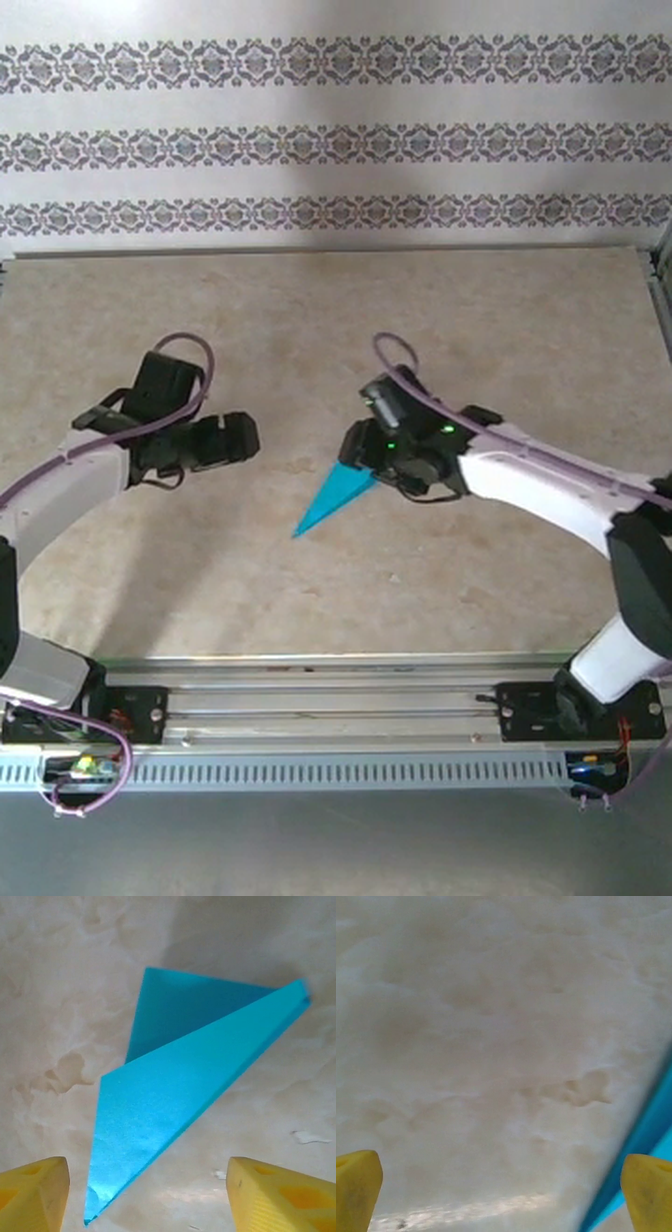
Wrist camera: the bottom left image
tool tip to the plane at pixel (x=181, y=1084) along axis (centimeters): 4.9
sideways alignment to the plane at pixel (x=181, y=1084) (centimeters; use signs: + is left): -1.7
